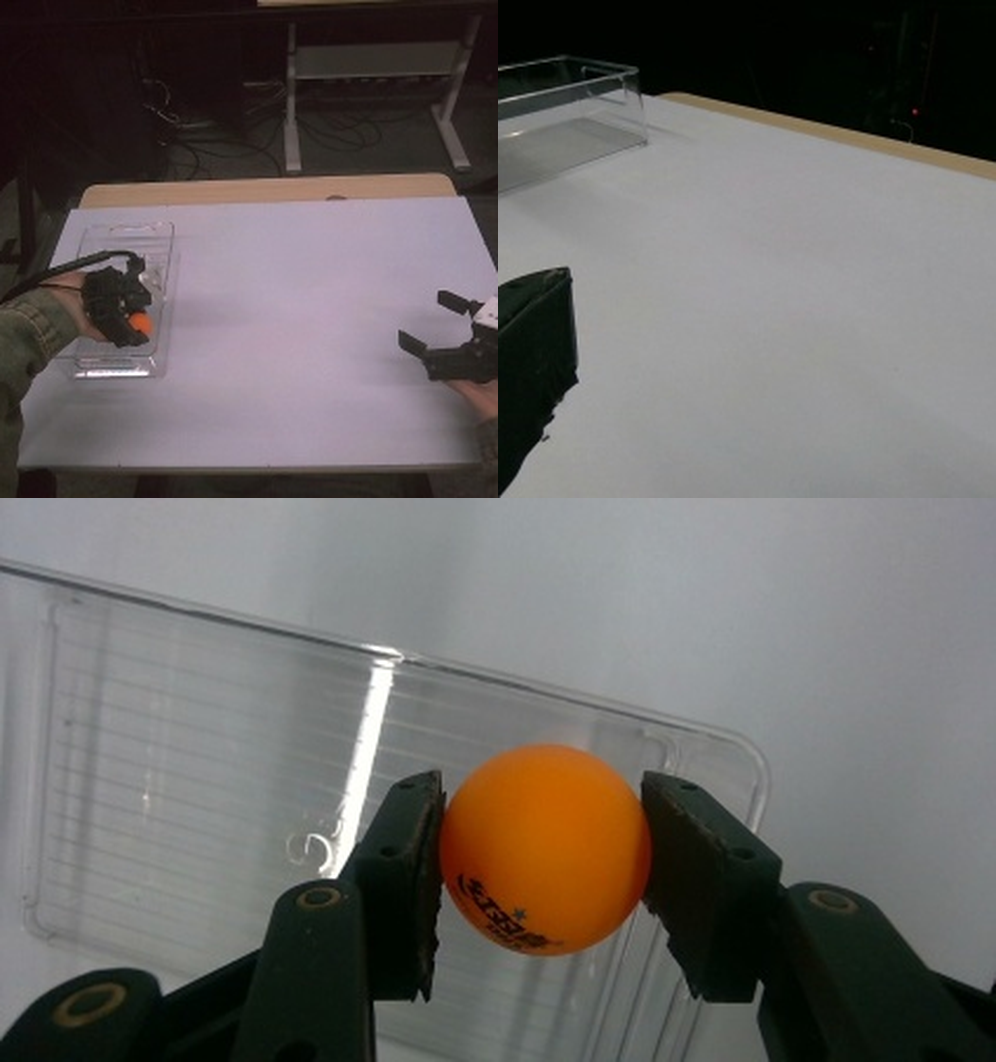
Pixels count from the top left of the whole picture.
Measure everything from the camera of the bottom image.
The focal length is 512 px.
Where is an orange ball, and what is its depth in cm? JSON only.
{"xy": [543, 849], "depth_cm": 7.5}
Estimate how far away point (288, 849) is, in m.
0.21
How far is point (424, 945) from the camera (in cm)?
7.3
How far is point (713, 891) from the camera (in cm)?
6.7
